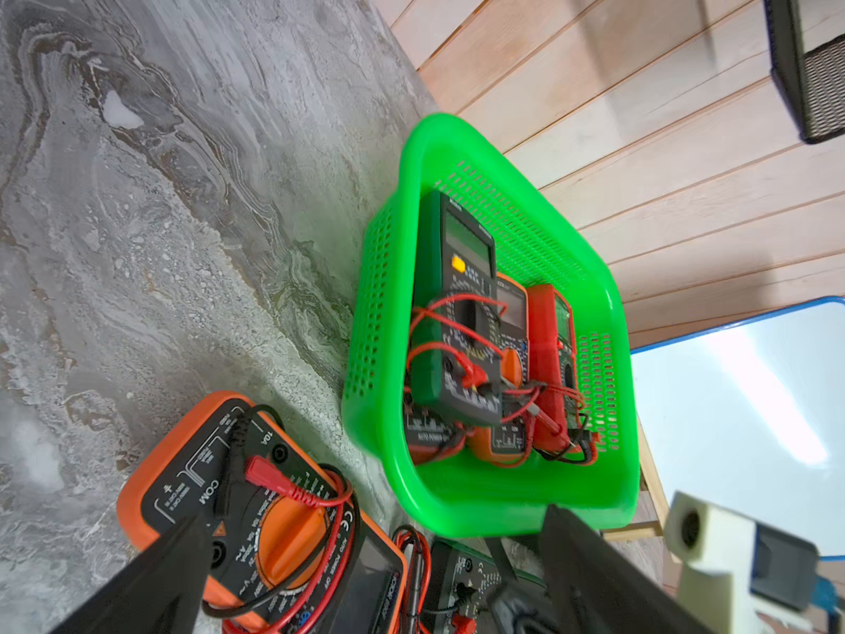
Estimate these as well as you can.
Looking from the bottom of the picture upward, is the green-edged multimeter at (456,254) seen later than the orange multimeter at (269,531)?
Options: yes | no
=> yes
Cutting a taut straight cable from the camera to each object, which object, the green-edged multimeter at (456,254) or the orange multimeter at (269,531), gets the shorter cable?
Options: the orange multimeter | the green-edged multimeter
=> the orange multimeter
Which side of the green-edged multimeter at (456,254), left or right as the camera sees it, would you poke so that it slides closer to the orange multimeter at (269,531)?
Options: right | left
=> right
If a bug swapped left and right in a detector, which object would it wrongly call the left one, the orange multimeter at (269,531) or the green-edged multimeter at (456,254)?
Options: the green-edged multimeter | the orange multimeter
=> the green-edged multimeter
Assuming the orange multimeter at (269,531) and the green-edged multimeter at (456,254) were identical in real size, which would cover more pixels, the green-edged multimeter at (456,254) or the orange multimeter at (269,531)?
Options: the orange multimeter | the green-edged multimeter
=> the orange multimeter
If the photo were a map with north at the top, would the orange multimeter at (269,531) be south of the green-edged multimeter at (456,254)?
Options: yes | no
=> yes
